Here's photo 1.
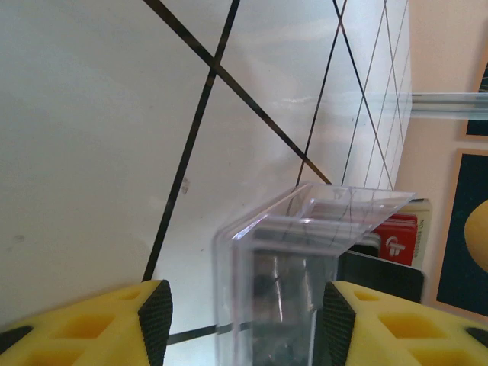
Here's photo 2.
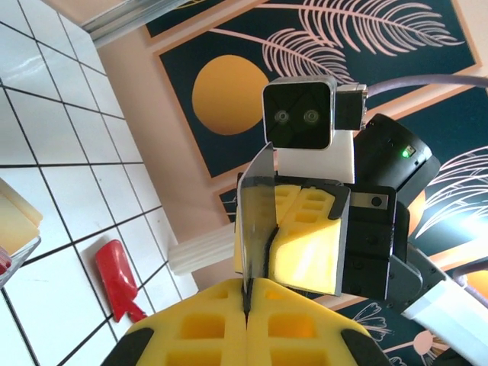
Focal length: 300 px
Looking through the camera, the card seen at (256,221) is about 9.8 centimetres away.
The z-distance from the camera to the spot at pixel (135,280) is 44.7 centimetres.
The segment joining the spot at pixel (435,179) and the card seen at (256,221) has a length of 66.9 centimetres.
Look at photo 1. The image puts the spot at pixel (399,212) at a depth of 17.0 centimetres.
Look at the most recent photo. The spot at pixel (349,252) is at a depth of 18.5 centimetres.
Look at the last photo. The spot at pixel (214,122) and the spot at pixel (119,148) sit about 22.2 centimetres from each other.
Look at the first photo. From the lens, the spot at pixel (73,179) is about 7.2 centimetres away.
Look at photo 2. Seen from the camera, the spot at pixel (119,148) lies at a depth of 56.2 centimetres.
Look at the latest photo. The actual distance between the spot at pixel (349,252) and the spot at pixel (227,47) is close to 61.0 centimetres.
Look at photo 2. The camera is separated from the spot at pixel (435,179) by 63.2 centimetres.
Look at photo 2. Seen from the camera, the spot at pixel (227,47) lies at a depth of 67.4 centimetres.
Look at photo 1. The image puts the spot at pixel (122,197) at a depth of 8.5 centimetres.
